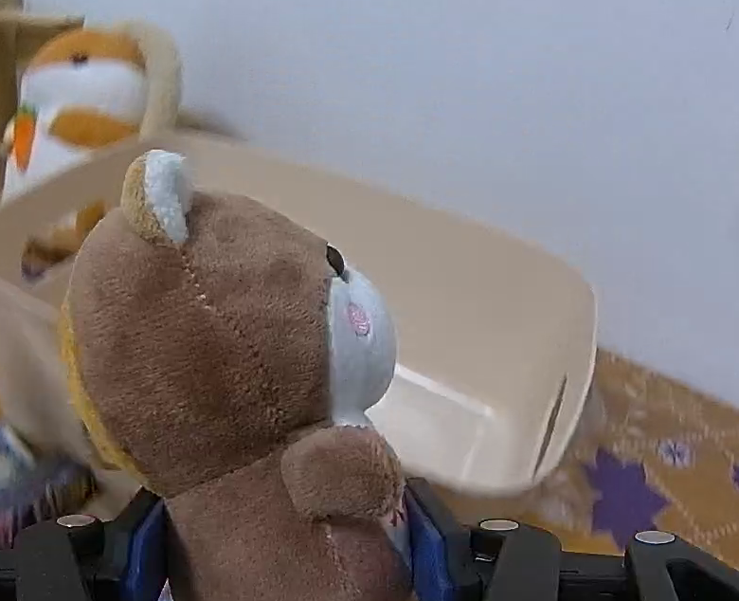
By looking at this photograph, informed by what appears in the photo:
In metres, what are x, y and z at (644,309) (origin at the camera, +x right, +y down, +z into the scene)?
(0.211, 0.005, 0.514)

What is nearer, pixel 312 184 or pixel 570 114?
pixel 312 184

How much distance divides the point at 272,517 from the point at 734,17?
447 mm

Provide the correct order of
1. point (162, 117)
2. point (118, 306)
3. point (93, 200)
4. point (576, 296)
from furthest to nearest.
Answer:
point (162, 117) → point (93, 200) → point (576, 296) → point (118, 306)

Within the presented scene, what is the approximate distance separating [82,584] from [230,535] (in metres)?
0.033

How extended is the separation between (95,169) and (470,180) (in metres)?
0.274

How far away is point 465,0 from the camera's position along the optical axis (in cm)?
46.8

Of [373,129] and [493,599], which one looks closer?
[493,599]

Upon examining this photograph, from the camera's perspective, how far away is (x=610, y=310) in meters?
0.527

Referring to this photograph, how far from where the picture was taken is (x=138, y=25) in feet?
1.573

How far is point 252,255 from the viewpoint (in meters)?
0.109

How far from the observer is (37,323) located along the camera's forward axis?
0.275m

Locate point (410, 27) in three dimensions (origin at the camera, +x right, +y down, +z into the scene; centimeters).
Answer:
(3.3, -20.1, 49.4)

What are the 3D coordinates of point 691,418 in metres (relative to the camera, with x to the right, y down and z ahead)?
(0.243, 0.085, 0.487)

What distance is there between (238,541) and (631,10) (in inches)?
17.38

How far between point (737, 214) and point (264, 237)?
1.457 ft

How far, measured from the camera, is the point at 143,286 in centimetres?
10.2

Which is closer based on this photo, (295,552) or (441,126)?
(295,552)

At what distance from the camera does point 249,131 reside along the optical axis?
1.940 feet

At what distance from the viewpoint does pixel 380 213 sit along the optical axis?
42.6 cm

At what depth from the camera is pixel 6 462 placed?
321 millimetres

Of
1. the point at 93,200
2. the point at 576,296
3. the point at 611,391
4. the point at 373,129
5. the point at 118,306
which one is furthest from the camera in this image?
the point at 373,129

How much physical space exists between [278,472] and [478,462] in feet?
1.055
